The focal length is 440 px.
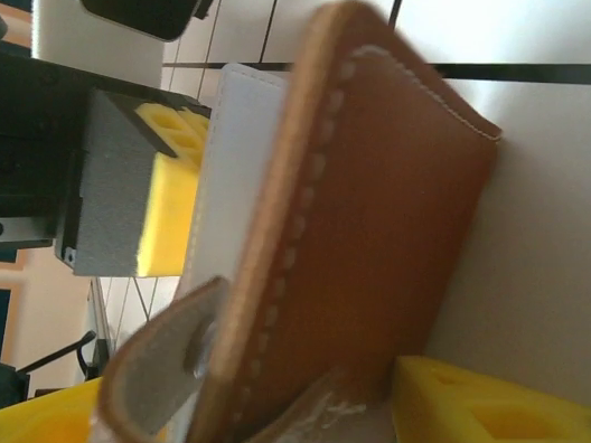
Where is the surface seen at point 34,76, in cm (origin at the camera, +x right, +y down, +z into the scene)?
(-7.8, -4.3, 12.8)

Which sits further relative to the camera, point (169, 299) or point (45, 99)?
point (169, 299)

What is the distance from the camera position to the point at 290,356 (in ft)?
0.22

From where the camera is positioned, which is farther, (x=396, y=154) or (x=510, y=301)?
(x=510, y=301)

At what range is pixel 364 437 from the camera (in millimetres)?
98

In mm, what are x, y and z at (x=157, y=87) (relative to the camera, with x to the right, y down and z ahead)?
(-51, -50, 161)

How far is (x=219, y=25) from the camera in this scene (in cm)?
29.3

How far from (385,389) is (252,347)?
51mm

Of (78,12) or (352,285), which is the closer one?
(352,285)

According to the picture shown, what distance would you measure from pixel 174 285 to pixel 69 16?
195 mm

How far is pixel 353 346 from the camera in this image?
0.265 feet

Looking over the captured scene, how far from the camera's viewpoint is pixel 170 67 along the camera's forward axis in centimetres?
40.5

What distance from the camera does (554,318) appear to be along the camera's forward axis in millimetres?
86

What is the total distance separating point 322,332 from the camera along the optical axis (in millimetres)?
72

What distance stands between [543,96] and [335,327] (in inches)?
2.60

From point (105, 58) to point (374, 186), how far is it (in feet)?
0.40

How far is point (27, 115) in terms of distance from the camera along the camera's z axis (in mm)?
130

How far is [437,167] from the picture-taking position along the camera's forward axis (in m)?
0.08

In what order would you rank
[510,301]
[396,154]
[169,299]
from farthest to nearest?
[169,299] > [510,301] > [396,154]

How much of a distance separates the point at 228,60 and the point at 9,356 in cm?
65.5

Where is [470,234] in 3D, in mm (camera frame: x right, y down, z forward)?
(41, 3, 104)

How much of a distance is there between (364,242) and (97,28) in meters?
0.13

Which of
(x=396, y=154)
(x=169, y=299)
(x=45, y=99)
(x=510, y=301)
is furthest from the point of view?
(x=169, y=299)
